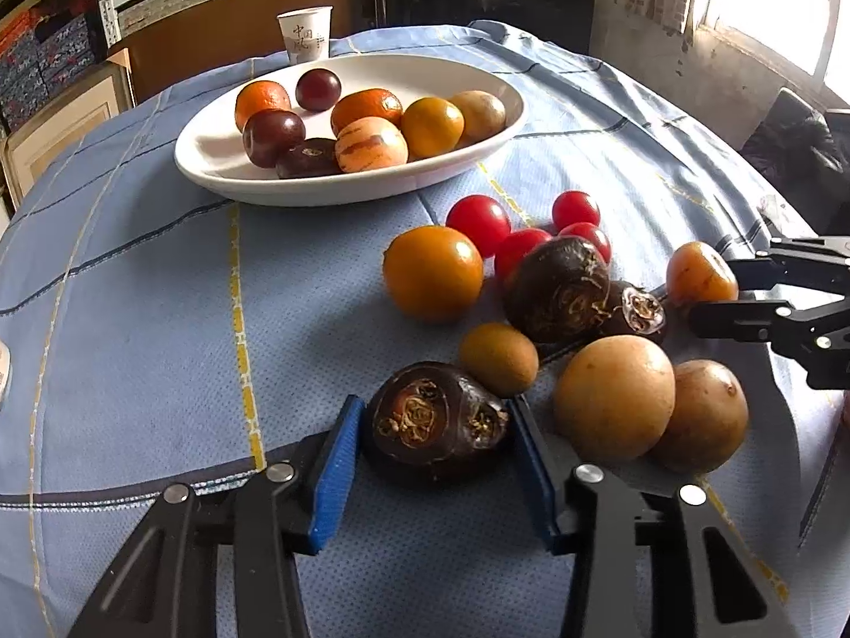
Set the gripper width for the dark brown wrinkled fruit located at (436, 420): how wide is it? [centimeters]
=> The dark brown wrinkled fruit located at (436, 420): about 4 cm.
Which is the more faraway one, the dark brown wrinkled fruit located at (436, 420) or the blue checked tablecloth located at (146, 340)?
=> The blue checked tablecloth is further away.
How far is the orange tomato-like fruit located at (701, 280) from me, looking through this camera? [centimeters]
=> The depth is 13 cm.
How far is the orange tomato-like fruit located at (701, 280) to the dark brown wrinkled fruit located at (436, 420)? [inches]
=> Somewhere around 5 in.
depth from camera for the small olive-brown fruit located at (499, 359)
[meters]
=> Looks like 0.12 m.
